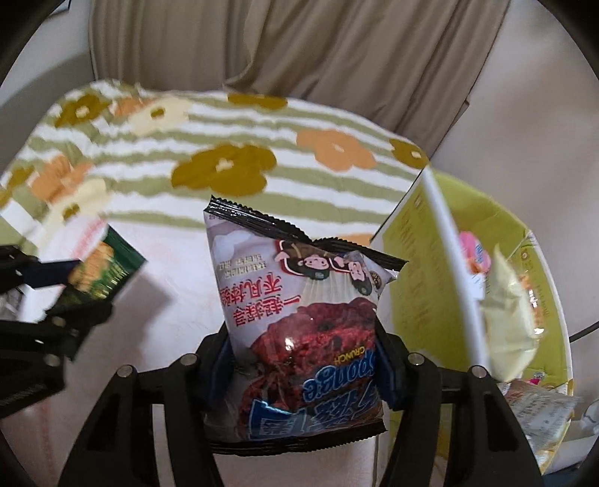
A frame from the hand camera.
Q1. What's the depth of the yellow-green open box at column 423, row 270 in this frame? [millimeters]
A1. 162

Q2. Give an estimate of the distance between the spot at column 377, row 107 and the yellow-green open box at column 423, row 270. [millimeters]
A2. 1227

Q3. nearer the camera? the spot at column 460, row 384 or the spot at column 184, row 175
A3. spot at column 460, row 384

